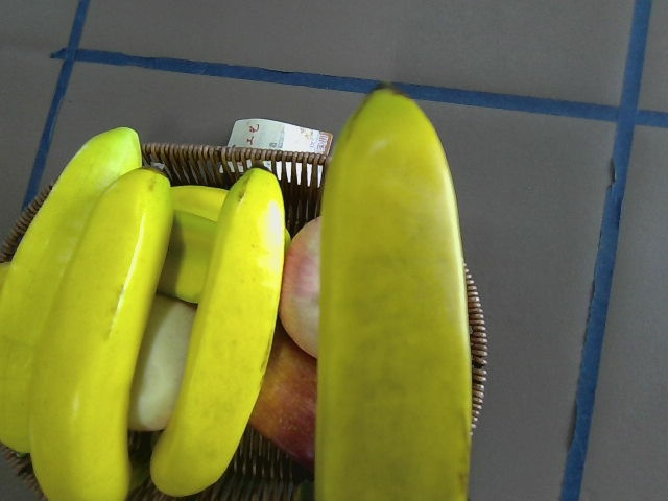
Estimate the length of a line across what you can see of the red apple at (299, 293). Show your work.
Actual size ≈ 6.1 cm
Edge pixels: (297, 345), (302, 227)
Size in pixels = √((302 − 297)² + (345 − 227)²) = 118 px
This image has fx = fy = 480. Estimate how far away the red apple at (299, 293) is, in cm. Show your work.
Depth = focal length × actual size / size in pixels = 480 × 6.1 / 118 = 24.8 cm
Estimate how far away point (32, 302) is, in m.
0.23
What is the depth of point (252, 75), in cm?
35.6
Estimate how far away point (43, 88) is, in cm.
38.5
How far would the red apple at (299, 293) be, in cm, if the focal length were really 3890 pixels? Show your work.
Depth = focal length × actual size / size in pixels = 3890 × 6.1 / 118 = 201.1 cm
